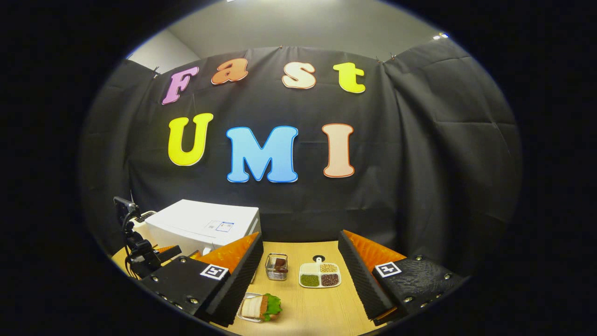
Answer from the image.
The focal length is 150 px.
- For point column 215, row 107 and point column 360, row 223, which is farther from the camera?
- point column 360, row 223
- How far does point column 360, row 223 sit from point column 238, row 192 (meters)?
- 0.699 metres
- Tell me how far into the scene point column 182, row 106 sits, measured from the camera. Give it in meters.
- 0.581 metres
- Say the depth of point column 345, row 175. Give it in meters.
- 0.756 metres
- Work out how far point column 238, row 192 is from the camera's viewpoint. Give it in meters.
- 0.694 metres
